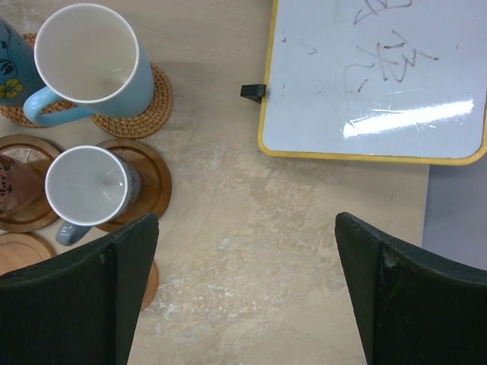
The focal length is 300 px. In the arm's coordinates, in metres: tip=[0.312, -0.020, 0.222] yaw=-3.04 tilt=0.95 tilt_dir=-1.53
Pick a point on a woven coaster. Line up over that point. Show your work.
Woven coaster: at (141, 125)
Going straight down, the gripper lands at: (234, 208)
Gap right in the image ≈ -0.108 m
Gap up in the image ≈ 0.097 m
Image right, in the arm's axes = (cos(yaw), sin(yaw)) = (cos(-3.04), sin(-3.04)) = (-0.995, -0.101)
Image up, in the arm's axes = (-sin(yaw), cos(yaw)) = (0.101, -0.995)
Move = gap right × image right + gap up × image up = -0.108 × (-0.995, -0.101) + 0.097 × (0.101, -0.995) = (0.117, -0.086) m
New position = tip + move = (0.312, -0.020) + (0.117, -0.086) = (0.429, -0.106) m
Length of the move = √(0.117² + (-0.086)²) = 0.145 m
Already lined up (within 0.02 m)? 0.145 ≥ 0.02, so no
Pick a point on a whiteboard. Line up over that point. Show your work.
Whiteboard: at (373, 79)
Going straight down, the gripper lands at: (234, 208)
Gap right in the image ≈ 0.131 m
Gap up in the image ≈ 0.123 m
Image right, in the arm's axes = (cos(yaw), sin(yaw)) = (cos(-3.04), sin(-3.04)) = (-0.995, -0.101)
Image up, in the arm's axes = (-sin(yaw), cos(yaw)) = (0.101, -0.995)
Move = gap right × image right + gap up × image up = 0.131 × (-0.995, -0.101) + 0.123 × (0.101, -0.995) = (-0.118, -0.136) m
New position = tip + move = (0.312, -0.020) + (-0.118, -0.136) = (0.194, -0.156) m
Length of the move = √((-0.118)² + (-0.136)²) = 0.180 m
Already lined up (within 0.02 m)? 0.180 ≥ 0.02, so no
